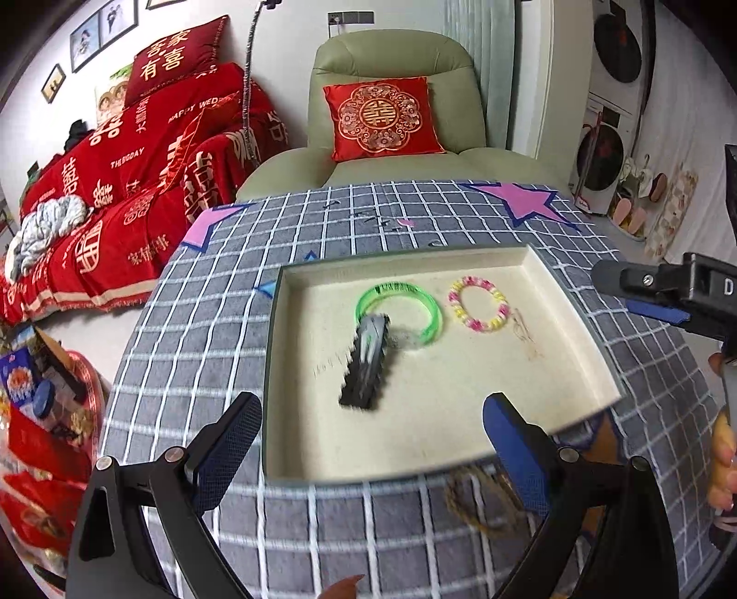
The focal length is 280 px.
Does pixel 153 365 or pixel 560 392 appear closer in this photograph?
pixel 560 392

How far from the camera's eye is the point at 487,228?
37.9 cm

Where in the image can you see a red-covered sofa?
(129,184)

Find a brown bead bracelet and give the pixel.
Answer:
(479, 500)

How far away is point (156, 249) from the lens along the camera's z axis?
0.860m

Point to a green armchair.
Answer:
[391,57]

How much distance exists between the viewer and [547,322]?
26.1 centimetres

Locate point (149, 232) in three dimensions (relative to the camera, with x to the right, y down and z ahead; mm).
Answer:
(-850, -317, 811)

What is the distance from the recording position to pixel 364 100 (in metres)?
0.839

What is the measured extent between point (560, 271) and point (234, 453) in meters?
0.394

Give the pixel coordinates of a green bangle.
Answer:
(399, 309)

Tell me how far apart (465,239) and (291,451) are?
32.4 cm

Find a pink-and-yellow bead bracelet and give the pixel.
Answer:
[479, 304]

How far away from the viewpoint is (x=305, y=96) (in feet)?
4.061

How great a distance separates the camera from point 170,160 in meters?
1.043

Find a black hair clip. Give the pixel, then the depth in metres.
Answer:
(366, 367), 0.221 metres

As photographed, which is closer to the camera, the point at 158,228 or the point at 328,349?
the point at 328,349

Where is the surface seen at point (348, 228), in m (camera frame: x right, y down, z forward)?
(-0.033, -0.122, 0.383)

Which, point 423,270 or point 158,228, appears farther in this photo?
point 158,228

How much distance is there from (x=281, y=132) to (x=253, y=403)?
157.1 cm

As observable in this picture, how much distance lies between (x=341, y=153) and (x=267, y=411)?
978 mm

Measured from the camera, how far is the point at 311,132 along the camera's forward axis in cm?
104.2

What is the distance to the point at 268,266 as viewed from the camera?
0.340 m
